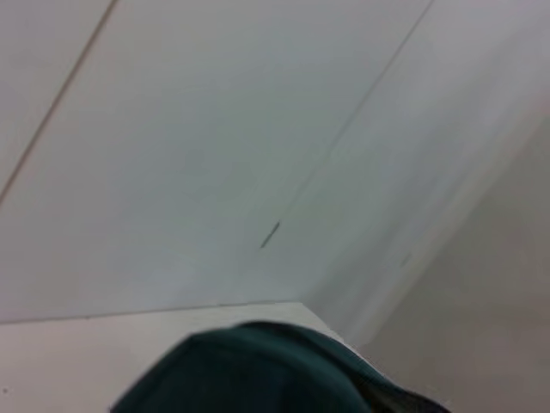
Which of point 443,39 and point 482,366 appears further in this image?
point 482,366

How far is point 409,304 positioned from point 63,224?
1.36 metres

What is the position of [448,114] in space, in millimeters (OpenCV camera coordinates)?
(301, -159, 888)

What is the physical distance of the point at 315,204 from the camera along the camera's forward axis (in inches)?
28.93

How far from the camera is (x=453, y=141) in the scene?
1.00m

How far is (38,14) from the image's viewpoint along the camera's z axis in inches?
12.02

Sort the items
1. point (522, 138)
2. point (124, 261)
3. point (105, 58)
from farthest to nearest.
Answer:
point (522, 138) → point (124, 261) → point (105, 58)

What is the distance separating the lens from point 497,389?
4.887ft

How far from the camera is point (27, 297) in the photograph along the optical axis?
1.447 ft

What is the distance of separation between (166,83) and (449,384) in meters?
1.42

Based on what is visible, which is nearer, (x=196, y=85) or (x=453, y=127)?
(x=196, y=85)

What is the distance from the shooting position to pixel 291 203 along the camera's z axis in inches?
26.80

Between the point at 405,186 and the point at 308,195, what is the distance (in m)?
0.33

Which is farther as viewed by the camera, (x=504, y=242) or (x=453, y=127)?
(x=504, y=242)

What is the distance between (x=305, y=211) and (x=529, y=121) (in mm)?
903

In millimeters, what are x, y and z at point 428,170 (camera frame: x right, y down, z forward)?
(303, -73, 1005)

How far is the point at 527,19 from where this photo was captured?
874 millimetres

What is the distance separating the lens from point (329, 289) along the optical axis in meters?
1.02

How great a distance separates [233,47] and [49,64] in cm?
15.4

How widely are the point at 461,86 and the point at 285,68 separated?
1.533ft

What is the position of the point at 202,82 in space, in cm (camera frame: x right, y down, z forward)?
(-5.5, -10.4, 43.1)

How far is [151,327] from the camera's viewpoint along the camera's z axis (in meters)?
0.57

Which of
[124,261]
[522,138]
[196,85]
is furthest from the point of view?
[522,138]
